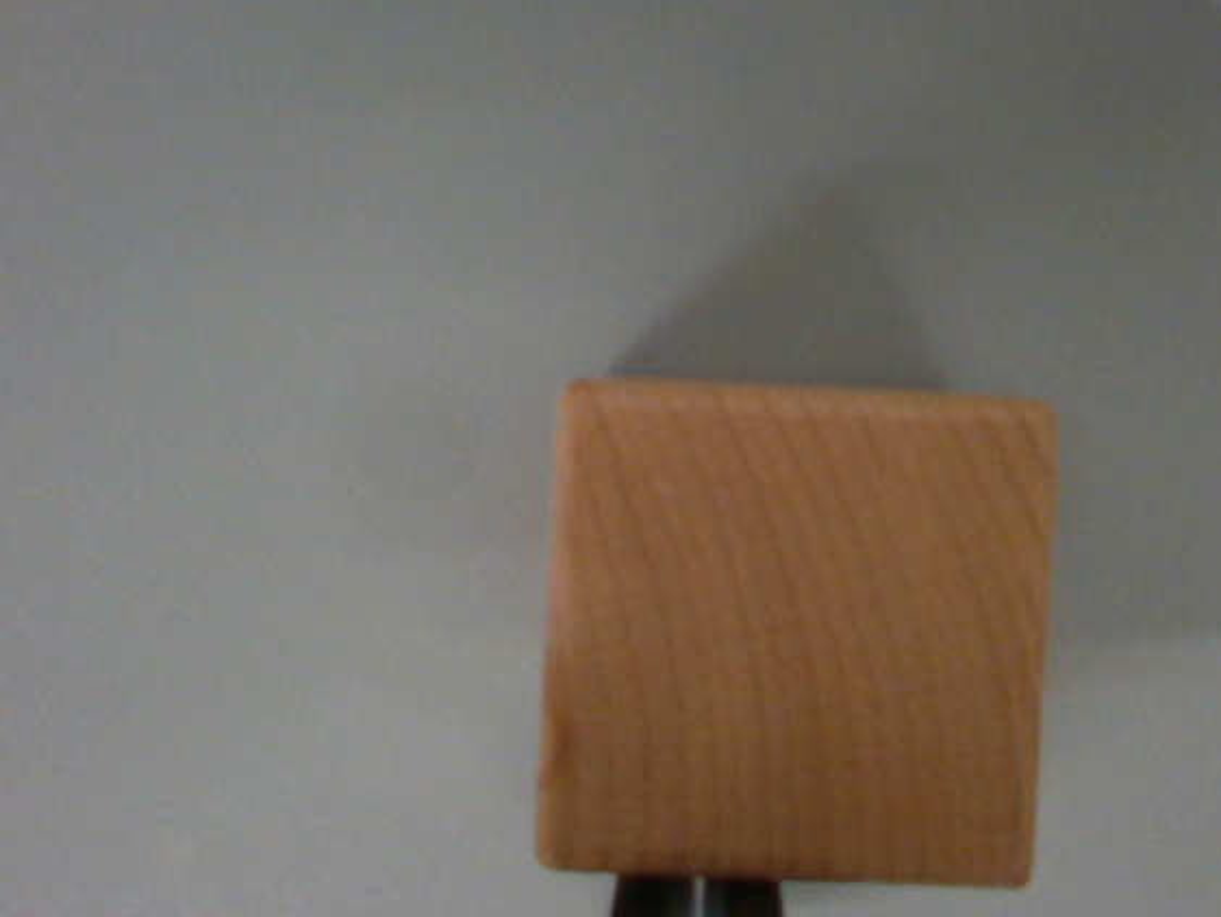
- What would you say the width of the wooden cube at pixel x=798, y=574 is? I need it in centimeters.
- About 4.6 centimeters
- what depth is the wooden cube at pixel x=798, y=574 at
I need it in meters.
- About 0.122 meters
